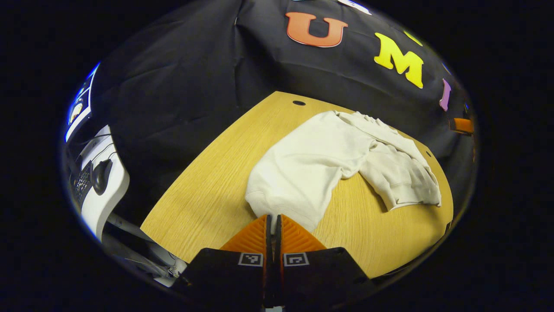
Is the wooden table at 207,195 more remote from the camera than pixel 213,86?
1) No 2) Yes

1

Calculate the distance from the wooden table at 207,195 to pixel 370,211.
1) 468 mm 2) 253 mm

2

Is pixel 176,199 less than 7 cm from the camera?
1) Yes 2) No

2

